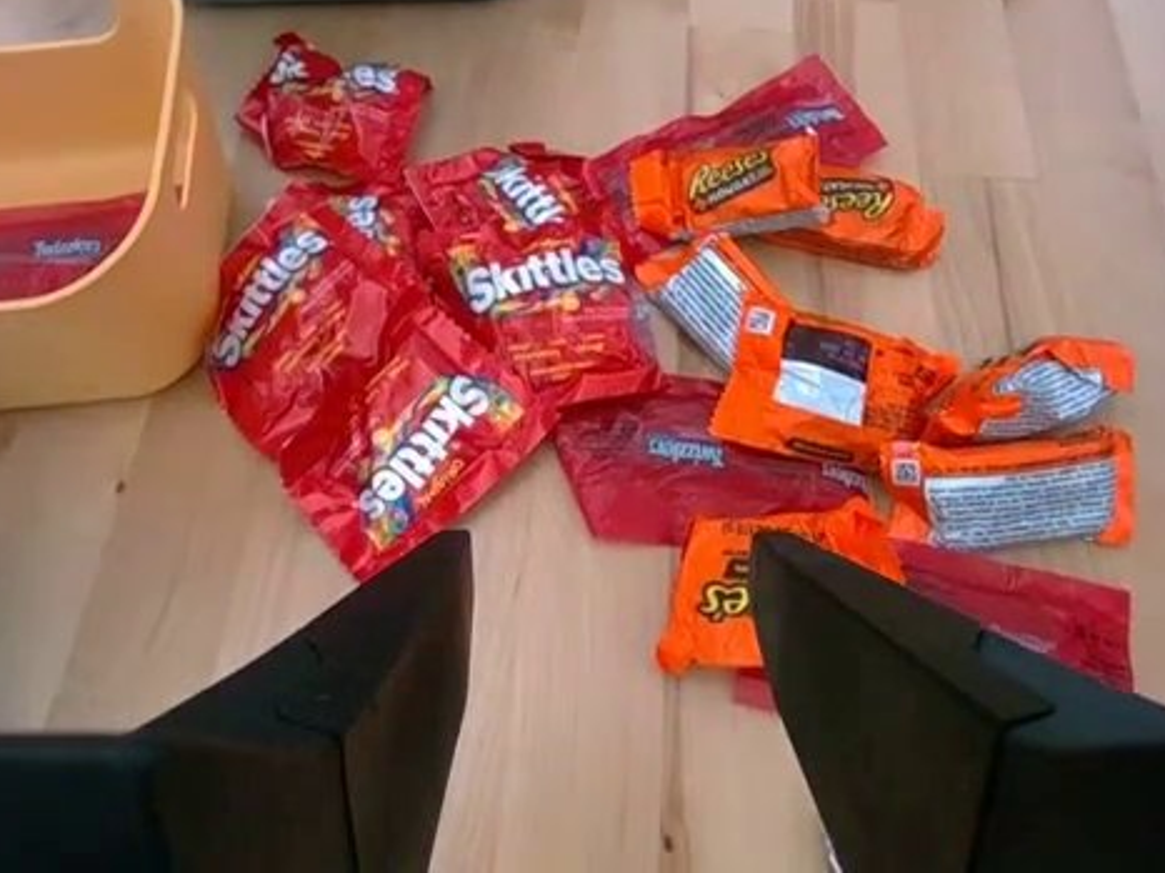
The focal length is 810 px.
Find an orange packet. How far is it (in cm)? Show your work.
Position in the image: (1043, 489)
Edges: (894, 494), (1134, 485)
Apparent size = √((1134 − 894)² + (494 − 485)²) = 240 px
True size ≈ 7.4 cm
Depth = focal length × true size / apparent size = 810 × 7.4 / 240 = 25.0 cm
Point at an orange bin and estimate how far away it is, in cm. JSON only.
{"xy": [71, 121], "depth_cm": 31.9}
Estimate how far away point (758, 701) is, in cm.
24.1
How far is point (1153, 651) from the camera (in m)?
0.24
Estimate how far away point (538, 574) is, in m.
0.26
